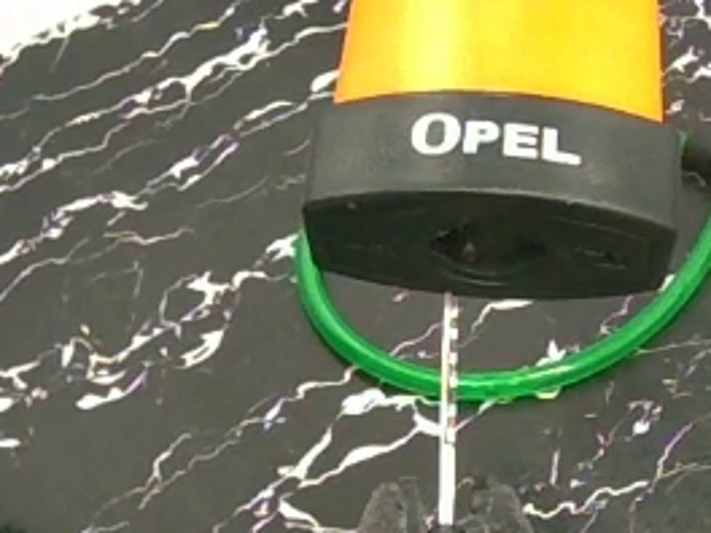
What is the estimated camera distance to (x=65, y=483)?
55.3cm

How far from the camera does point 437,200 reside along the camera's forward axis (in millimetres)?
137

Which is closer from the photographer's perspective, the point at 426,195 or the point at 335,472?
the point at 426,195

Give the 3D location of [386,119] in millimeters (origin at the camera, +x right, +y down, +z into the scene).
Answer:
(4, -17, 143)

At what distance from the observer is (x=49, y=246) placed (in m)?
0.649

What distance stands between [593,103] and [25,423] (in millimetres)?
484

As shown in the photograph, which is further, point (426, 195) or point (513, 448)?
point (513, 448)

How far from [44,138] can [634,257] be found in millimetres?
602

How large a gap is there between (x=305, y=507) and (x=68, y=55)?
1.167 ft

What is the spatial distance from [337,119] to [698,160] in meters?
0.498

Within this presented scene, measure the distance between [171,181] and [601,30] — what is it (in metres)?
0.535

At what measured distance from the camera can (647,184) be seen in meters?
0.140

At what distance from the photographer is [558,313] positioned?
0.573 metres

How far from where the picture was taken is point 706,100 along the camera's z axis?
64.8 centimetres

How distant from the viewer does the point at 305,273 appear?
23.54 inches

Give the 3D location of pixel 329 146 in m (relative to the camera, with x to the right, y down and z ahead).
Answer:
(-0.003, -0.014, 0.146)

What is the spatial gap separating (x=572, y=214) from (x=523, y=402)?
417 mm

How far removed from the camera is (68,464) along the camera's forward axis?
560 millimetres

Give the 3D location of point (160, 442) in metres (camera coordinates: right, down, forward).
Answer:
(-0.091, 0.084, 0.559)

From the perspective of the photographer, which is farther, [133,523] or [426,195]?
[133,523]

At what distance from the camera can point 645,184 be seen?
0.139 m
